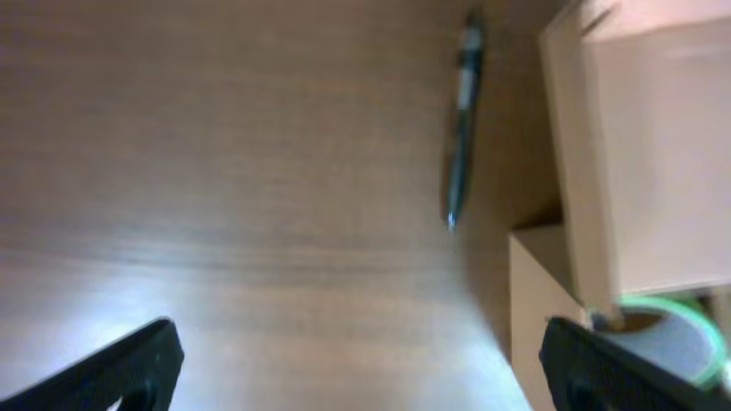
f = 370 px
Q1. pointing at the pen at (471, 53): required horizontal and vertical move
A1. 65 millimetres to the right; 57 millimetres up

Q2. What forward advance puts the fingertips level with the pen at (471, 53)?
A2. 177 millimetres

